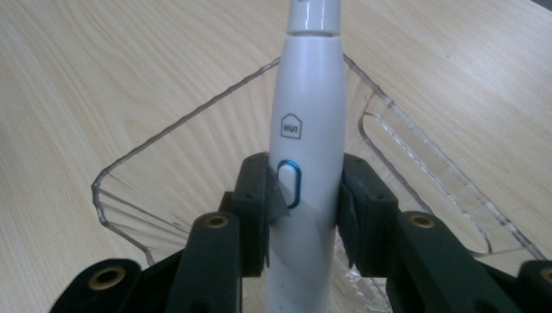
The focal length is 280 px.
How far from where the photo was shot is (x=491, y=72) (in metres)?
0.230

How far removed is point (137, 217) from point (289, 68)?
0.156m

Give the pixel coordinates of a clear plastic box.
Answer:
(156, 157)

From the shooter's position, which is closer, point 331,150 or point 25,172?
point 331,150

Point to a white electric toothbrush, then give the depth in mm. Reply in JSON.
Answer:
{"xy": [310, 118], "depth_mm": 84}

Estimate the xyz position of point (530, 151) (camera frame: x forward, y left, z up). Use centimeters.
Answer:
(20.0, -18.2, 0.3)

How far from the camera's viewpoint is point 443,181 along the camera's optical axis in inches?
7.59

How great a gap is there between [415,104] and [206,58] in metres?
0.176

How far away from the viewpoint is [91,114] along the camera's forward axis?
22.3 cm

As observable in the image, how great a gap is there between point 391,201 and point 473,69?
22.3 centimetres

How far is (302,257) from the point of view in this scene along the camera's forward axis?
0.092m

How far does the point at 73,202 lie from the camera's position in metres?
0.194

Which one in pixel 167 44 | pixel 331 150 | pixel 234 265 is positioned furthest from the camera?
pixel 167 44

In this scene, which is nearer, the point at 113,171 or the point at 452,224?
the point at 452,224

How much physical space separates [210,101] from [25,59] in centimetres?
17.6

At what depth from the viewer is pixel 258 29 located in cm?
25.5

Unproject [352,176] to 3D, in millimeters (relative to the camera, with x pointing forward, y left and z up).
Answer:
(87, -23, -6)

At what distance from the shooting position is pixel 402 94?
0.223 meters

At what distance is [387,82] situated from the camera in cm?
22.8
